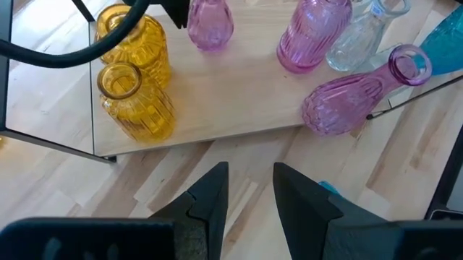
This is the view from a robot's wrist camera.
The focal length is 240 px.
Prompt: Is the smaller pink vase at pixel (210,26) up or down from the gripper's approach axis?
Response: up

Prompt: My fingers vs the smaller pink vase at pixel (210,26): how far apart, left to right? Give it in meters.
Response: left by 0.039 meters

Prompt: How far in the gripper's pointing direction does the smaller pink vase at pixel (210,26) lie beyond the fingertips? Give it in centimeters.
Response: ~21.3 centimeters

